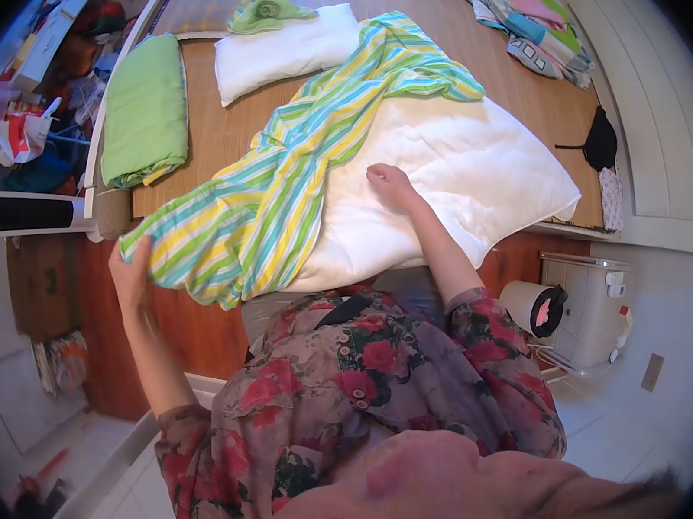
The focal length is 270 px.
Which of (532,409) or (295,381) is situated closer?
(532,409)

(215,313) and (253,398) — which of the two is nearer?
(253,398)

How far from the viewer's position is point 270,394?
241mm

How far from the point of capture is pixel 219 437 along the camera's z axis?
192mm

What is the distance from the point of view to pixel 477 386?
0.707 feet

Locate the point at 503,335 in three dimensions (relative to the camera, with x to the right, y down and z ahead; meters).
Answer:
(0.202, 0.096, 0.290)

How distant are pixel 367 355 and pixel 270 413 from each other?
134 millimetres

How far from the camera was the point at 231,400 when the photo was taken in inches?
9.57

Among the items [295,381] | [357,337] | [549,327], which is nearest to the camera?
[295,381]

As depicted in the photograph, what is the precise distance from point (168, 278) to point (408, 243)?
17.11 inches

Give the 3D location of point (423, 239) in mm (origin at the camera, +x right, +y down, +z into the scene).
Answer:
(140, -38, 471)

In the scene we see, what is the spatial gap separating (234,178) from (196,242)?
0.530 feet

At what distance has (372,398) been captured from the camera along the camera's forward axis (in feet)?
0.830

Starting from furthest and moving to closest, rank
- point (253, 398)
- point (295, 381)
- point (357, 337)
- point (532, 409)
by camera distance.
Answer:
1. point (357, 337)
2. point (295, 381)
3. point (253, 398)
4. point (532, 409)

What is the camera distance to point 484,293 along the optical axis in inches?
14.72

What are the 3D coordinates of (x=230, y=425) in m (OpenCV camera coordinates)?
(-0.117, 0.167, 0.212)

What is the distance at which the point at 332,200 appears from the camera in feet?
1.976

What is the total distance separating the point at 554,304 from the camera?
0.865 m

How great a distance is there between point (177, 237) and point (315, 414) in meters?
0.309

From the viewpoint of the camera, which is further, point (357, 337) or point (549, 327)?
point (549, 327)

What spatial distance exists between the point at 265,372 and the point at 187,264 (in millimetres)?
206

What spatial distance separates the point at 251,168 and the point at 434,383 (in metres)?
0.466

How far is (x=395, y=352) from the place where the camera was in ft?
0.982
